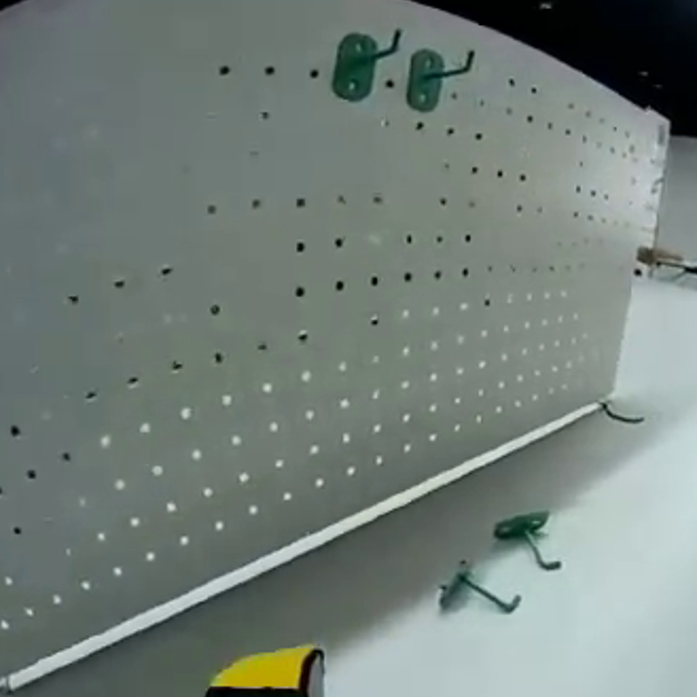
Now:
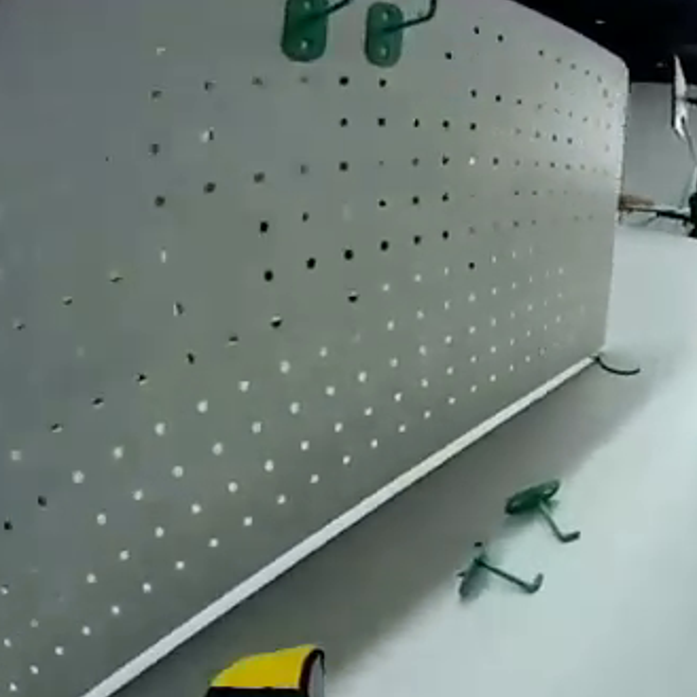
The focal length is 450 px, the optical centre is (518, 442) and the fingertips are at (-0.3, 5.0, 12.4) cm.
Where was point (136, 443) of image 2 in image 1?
[162, 424]
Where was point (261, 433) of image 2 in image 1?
[277, 432]
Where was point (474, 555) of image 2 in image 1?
[458, 571]
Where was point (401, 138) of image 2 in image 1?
[432, 178]
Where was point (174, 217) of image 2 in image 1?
[218, 227]
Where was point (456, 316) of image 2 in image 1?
[469, 350]
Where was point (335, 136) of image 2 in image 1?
[372, 171]
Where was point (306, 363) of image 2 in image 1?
[325, 375]
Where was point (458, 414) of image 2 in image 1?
[462, 441]
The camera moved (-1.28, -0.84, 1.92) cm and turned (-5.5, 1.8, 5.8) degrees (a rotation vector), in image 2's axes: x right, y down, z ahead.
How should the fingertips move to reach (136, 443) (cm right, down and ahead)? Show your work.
In image 1: (162, 424)
Lens distortion: too large to triangulate
Depth: about 15.7 cm
Right of the camera: about -18.3 cm
Down from the camera: about 0.1 cm
Offset = (right, down, depth) - fingertips = (-18.3, 0.1, 15.7) - (-0.3, 5.0, 12.4) = (-18.0, -4.9, 3.3) cm
Would closing now pinch that exact spot? no
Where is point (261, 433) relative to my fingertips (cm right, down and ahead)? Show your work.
In image 1: (277, 432)
Lens distortion: too large to triangulate
Depth: about 22.0 cm
Right of the camera: about -14.2 cm
Down from the camera: about -0.5 cm
Offset = (right, down, depth) - fingertips = (-14.2, -0.5, 22.0) - (-0.3, 5.0, 12.4) = (-13.9, -5.5, 9.6) cm
Would closing now pinch that exact spot? no
